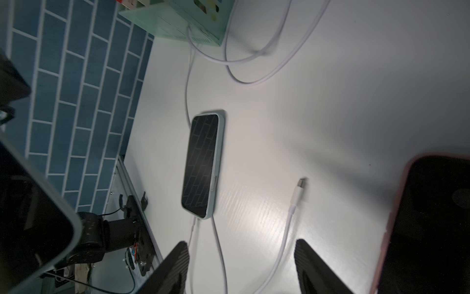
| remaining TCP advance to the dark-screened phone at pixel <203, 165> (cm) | 15.5 |
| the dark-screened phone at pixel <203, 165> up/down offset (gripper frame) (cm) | down by 4.4 |
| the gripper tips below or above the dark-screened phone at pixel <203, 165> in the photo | below |
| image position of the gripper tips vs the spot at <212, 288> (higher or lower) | higher |
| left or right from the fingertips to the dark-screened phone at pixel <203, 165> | left |
